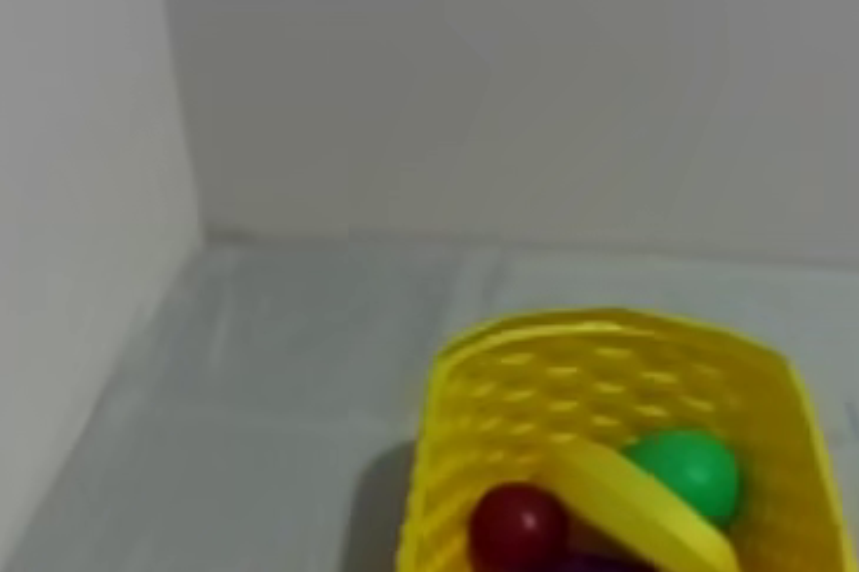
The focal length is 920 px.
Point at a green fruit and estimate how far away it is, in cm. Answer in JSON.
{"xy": [681, 455], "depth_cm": 47.1}
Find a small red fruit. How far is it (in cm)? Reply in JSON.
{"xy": [516, 516], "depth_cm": 46.7}
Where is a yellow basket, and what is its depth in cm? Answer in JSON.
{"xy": [606, 375], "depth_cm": 51.1}
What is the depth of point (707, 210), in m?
0.731
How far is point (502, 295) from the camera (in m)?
0.705
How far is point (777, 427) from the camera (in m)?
0.457
